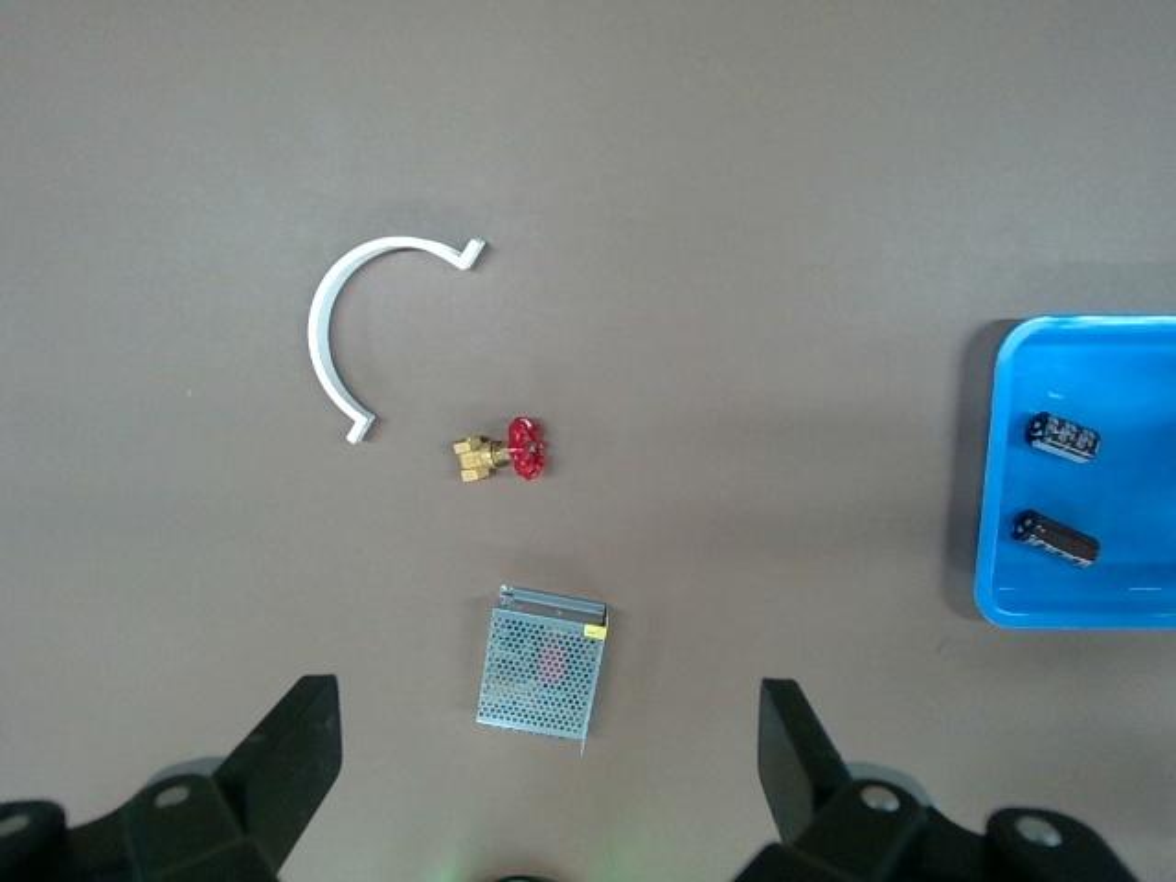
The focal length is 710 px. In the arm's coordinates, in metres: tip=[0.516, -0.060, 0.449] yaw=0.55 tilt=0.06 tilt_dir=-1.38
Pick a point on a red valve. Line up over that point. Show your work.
Red valve: pixel (524, 440)
Spot straight below the gripper: (592, 446)
Error right in the picture: about -0.054 m
Error up in the picture: about 0.012 m
Picture right, in the arm's axes = (cos(yaw), sin(yaw)) = (cos(0.55), sin(0.55)) = (0.853, 0.523)
Picture up, in the arm's axes = (-sin(yaw), cos(yaw)) = (-0.523, 0.853)
Move = error right * picture right + error up * picture up = -0.054 * (0.853, 0.523) + 0.012 * (-0.523, 0.853) = (-0.052, -0.018) m
Target = tip + move = (0.516, -0.060) + (-0.052, -0.018) = (0.464, -0.078) m
Distance to move = sqrt((-0.052)^2 + (-0.018)^2) = 0.055 m
Lined up to begin with (within 0.02 m)? 0.055 >= 0.02, so no
